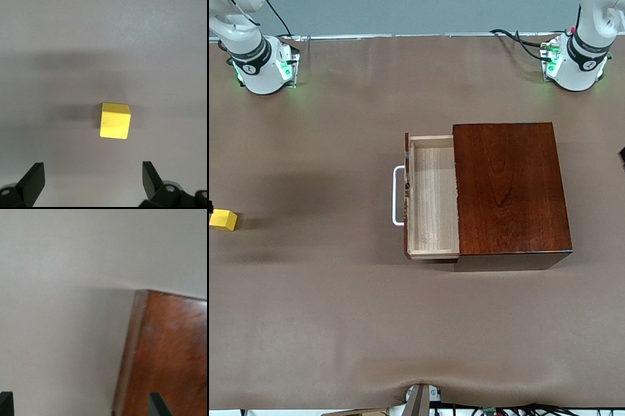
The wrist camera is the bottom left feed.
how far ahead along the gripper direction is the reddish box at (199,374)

0.234m

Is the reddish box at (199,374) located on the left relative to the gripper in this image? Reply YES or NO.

NO

